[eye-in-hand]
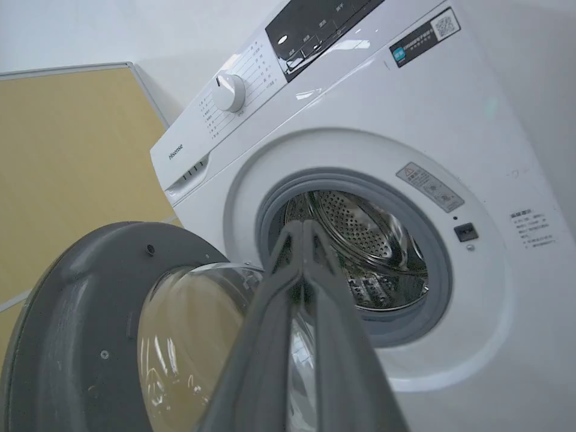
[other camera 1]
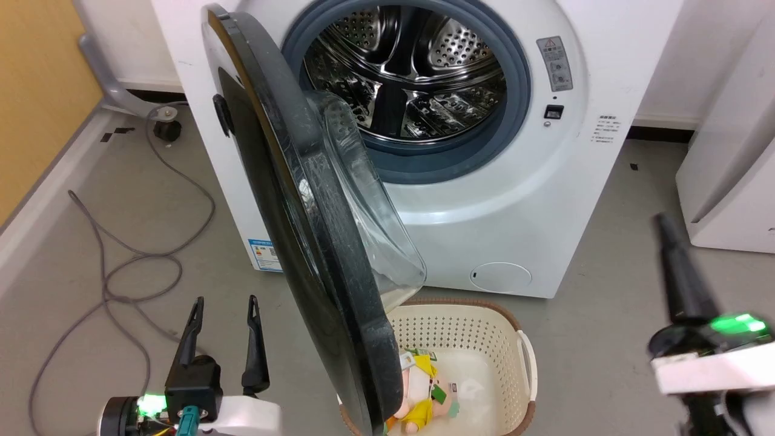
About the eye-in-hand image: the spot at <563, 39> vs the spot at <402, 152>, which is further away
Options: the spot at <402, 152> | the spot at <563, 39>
the spot at <563, 39>

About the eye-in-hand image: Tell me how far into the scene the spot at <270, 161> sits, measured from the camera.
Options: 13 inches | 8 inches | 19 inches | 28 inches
19 inches

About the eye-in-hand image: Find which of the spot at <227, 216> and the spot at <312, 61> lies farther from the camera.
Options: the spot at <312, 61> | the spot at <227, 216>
the spot at <227, 216>

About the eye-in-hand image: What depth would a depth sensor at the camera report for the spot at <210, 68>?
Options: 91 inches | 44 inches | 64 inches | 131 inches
44 inches

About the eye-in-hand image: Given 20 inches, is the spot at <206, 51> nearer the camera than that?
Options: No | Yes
No

